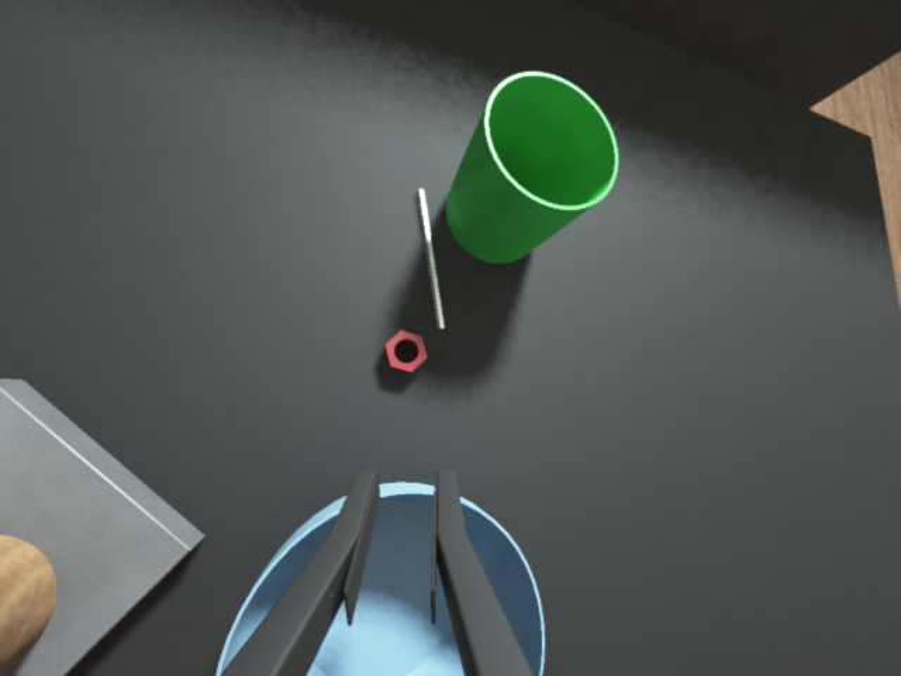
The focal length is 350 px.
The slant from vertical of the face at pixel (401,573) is 90 degrees.
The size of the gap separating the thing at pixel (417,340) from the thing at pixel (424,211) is 0.5 inches.
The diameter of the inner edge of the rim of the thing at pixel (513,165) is 2.5 inches.
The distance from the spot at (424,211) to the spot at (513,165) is 2.5 inches.
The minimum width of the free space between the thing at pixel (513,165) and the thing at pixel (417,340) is 2.4 inches.
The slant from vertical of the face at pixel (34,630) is 0 degrees.
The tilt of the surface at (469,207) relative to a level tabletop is 88 degrees.
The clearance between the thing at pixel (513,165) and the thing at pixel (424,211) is 0.5 inches.
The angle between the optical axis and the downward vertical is 19 degrees.
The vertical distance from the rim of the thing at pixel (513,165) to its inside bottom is 2.5 inches.
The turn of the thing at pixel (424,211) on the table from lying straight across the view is 81 degrees.
